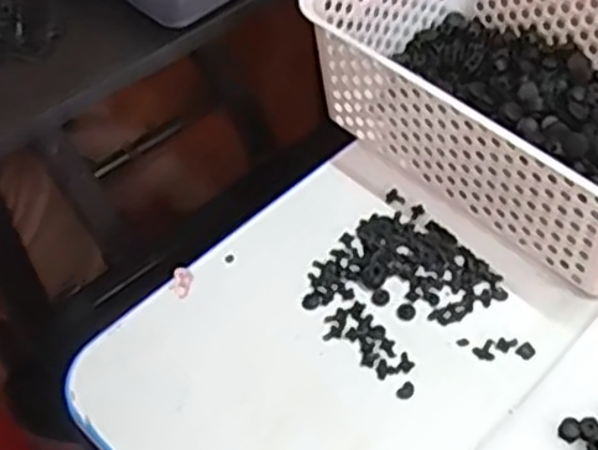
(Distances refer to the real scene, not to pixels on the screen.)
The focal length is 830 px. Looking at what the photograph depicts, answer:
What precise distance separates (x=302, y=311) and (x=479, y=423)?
0.141m

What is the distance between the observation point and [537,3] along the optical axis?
0.688m

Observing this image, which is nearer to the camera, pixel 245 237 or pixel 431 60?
pixel 245 237

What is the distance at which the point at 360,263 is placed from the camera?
595mm

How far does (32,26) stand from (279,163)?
290 millimetres

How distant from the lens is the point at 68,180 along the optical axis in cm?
73.4

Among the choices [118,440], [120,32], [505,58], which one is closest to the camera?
[118,440]

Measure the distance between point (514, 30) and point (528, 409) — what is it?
349mm

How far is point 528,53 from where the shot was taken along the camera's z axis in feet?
2.243

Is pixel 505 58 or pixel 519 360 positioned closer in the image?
pixel 519 360

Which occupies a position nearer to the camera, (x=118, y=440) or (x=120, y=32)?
(x=118, y=440)

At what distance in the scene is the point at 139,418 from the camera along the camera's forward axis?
538 mm

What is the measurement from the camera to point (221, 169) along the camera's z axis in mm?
810

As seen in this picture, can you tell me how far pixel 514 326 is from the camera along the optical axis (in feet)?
1.824

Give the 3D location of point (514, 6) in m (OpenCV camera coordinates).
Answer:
(0.184, -0.187, 0.704)

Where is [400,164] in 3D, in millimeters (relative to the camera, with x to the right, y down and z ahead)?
(78, -47, 639)

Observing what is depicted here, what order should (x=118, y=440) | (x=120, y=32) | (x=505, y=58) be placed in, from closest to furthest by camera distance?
(x=118, y=440), (x=120, y=32), (x=505, y=58)

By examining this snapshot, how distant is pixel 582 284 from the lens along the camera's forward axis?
1.829 feet

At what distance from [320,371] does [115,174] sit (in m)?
0.306

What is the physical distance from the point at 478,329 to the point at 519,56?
0.254 metres

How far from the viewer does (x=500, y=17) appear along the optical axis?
0.719 metres

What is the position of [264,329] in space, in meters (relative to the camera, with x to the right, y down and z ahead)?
(-0.023, 0.070, 0.567)
